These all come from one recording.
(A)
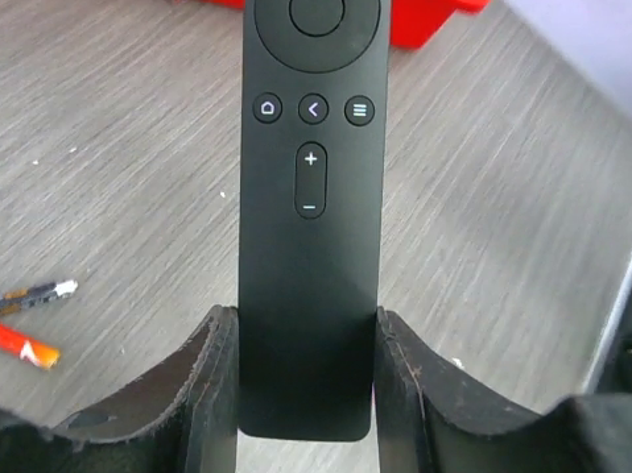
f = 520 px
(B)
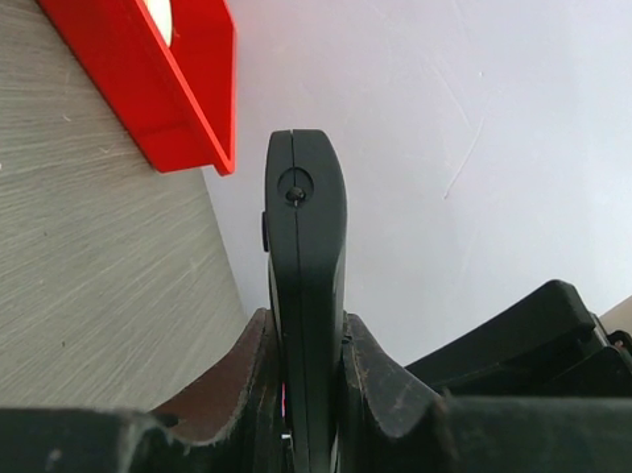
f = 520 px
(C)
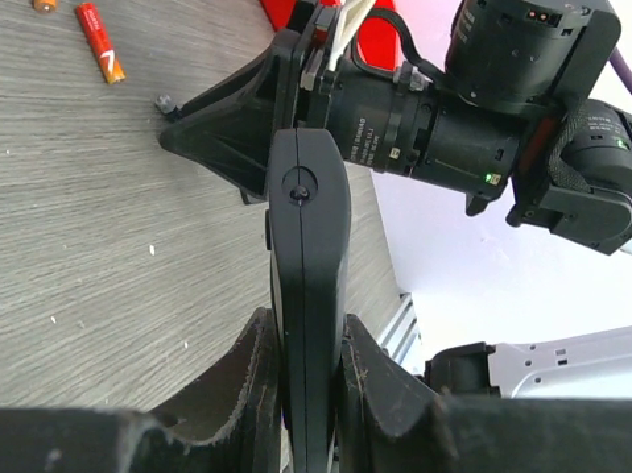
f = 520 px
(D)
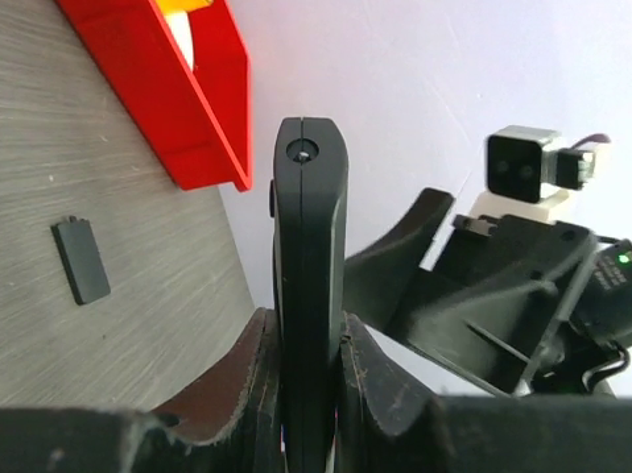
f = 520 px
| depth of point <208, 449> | 4.3 centimetres |
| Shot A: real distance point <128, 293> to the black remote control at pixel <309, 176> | 19.0 centimetres |
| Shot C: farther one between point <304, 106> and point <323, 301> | point <304, 106> |
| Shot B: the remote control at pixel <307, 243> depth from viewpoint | 8.6 centimetres |
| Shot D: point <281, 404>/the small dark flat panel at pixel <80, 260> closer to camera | point <281, 404> |
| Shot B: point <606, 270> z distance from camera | 73.2 centimetres |
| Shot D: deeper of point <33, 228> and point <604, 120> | point <604, 120> |
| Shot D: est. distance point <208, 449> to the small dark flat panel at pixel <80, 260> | 34.6 centimetres |
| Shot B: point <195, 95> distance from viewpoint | 60.5 centimetres |
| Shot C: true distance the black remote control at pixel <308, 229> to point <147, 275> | 23.4 centimetres |
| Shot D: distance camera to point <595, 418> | 3.4 centimetres |
